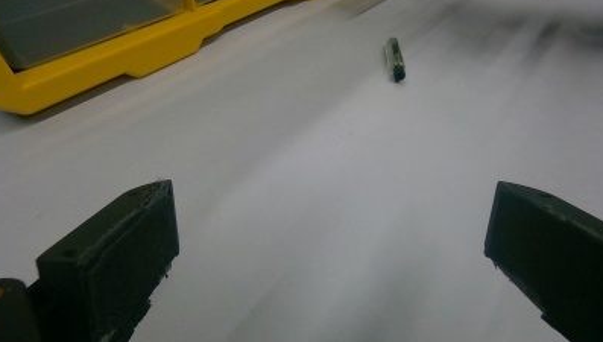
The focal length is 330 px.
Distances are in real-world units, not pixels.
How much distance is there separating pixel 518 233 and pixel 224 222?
0.118 m

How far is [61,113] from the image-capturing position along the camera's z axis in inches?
7.79

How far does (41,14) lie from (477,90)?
28.0cm

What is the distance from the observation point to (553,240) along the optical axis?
0.071 m

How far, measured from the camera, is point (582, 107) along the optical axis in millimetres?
236

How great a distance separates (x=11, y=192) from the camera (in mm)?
159

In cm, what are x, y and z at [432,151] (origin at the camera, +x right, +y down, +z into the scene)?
(7.8, -1.2, 19.7)

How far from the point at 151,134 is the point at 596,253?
0.196m

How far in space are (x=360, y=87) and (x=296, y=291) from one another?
153 mm

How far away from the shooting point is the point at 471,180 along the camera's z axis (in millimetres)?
183

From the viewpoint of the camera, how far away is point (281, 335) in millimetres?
125

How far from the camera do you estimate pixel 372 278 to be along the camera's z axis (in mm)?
142

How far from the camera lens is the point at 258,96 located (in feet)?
0.723

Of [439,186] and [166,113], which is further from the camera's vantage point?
[166,113]

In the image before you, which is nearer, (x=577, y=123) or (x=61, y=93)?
(x=61, y=93)

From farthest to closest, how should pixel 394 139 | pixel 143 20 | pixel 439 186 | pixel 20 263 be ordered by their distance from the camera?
pixel 143 20
pixel 394 139
pixel 439 186
pixel 20 263

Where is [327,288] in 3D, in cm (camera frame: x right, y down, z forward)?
(1.1, 4.9, 13.9)

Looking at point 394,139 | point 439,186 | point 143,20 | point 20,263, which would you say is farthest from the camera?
point 143,20

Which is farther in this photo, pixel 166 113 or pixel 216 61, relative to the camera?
pixel 216 61

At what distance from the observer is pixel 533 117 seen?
0.225 m

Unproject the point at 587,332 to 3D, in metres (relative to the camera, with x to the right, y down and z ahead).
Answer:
(0.058, 0.033, 0.066)

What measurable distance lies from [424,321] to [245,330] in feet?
0.235

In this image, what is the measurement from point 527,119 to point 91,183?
26.9 centimetres
